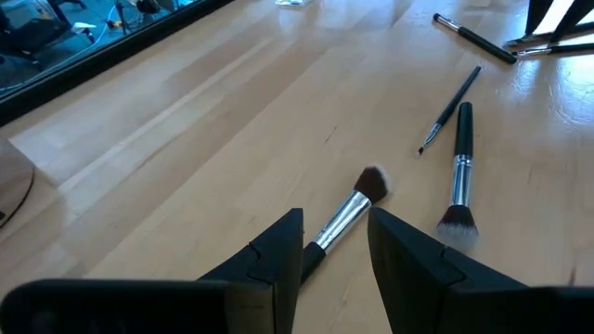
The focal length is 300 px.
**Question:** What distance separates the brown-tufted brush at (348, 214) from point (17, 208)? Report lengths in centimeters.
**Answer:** I'd say 24.7 centimeters.

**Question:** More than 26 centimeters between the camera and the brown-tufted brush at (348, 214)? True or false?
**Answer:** false

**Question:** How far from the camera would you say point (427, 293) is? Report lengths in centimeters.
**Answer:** I'd estimate 6.3 centimeters.

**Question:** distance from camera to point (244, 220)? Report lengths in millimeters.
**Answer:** Depth: 197 millimeters.

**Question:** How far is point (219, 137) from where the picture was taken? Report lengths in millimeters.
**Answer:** 258 millimeters or so.

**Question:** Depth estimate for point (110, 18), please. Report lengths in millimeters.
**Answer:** Close to 3214 millimeters.

